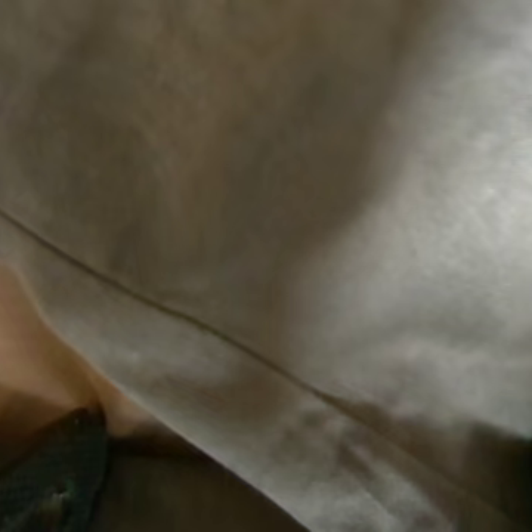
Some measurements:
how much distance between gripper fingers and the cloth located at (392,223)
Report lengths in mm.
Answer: 46 mm
